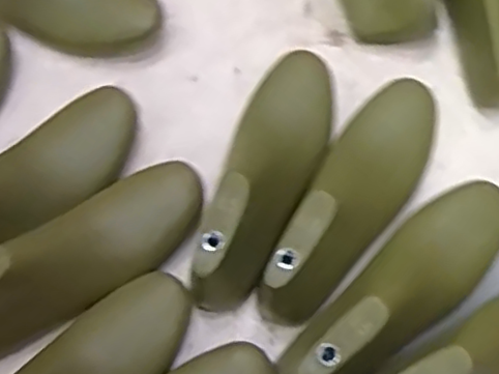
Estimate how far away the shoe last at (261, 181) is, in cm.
59.2
